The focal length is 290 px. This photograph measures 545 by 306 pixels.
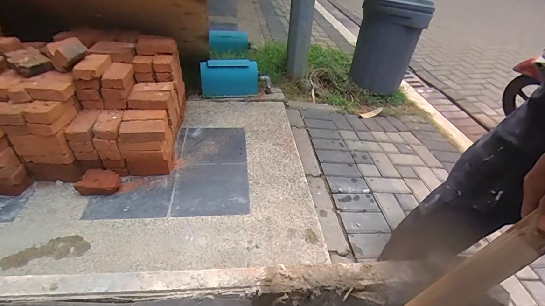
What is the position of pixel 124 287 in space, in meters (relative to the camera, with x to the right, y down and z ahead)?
(-0.267, 0.242, 0.529)

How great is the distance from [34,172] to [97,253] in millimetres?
469

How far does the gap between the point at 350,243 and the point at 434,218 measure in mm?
525

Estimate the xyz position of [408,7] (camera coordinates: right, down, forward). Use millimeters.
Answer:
(932, -999, 2008)

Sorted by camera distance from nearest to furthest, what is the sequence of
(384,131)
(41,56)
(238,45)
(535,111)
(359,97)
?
(535,111) < (41,56) < (384,131) < (359,97) < (238,45)

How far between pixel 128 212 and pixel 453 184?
1026 mm

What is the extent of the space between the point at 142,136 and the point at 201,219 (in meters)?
0.384

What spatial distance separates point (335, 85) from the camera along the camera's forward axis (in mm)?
2198

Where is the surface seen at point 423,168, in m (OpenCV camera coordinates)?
(0.781, 0.081, 1.516)

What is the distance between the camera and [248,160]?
138.2cm

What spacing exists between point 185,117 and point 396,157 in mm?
1167

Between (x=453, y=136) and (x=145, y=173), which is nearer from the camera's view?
(x=145, y=173)

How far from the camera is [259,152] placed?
1436 mm

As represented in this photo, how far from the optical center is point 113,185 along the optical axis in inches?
44.31

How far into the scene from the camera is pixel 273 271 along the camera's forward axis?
1.893 ft

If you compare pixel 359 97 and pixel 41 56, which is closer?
pixel 41 56

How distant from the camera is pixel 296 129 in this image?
1629mm

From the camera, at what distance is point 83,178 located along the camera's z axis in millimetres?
1130

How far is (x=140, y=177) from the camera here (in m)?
1.217

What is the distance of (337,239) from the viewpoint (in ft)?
3.465

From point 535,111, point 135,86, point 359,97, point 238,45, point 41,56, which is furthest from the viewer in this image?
point 238,45

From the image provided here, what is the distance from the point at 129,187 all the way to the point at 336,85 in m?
1.606

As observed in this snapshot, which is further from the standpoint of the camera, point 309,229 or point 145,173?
point 145,173
